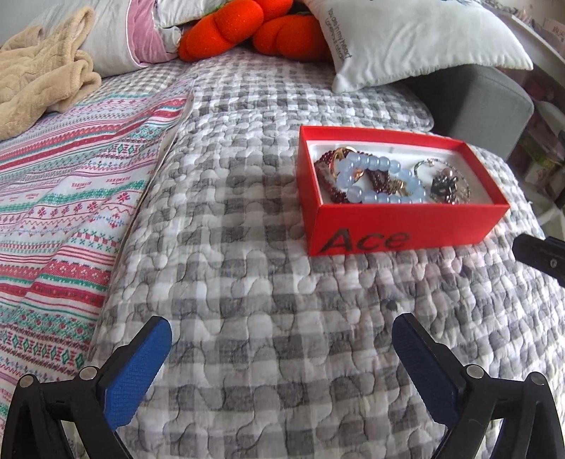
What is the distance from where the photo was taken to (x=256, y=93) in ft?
1.27

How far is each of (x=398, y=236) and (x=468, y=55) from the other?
1.238 ft

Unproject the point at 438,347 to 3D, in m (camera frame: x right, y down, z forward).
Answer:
(0.056, 0.039, 0.075)

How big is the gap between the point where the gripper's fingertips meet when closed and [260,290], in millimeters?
48

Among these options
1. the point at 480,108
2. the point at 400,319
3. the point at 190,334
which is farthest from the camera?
the point at 480,108

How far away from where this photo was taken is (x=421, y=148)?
216mm

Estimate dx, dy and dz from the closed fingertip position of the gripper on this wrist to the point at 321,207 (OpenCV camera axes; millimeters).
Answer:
(23, -53, 21)

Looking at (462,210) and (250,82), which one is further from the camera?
(250,82)

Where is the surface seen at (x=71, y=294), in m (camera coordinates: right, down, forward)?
(-0.227, 0.061, 0.206)

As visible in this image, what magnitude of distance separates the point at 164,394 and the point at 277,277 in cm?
11.2

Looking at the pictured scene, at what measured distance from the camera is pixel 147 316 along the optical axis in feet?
0.53

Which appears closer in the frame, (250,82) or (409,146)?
(409,146)

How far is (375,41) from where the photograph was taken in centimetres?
31.8

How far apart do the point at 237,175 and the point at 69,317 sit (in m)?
0.23

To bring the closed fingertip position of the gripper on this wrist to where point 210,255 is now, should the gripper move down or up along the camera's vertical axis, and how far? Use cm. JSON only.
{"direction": "up", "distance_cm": 2.1}

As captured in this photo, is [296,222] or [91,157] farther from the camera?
[91,157]

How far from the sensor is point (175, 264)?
186 millimetres

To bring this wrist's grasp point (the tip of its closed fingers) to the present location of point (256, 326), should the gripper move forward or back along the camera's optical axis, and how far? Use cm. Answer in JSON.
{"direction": "forward", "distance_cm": 2.9}

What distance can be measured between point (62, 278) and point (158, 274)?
156 millimetres

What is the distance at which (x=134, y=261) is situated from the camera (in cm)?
19.2

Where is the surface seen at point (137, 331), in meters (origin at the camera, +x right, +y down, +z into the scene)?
(-0.103, 0.066, 0.154)

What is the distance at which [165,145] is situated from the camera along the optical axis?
31.0 cm

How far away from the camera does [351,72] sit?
367 millimetres

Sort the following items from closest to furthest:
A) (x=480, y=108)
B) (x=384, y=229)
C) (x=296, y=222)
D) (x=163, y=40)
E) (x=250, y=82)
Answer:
(x=384, y=229), (x=296, y=222), (x=480, y=108), (x=250, y=82), (x=163, y=40)

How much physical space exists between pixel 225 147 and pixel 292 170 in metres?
0.08

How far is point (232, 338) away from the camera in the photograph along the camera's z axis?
0.15m

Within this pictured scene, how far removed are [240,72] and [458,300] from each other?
1.781ft
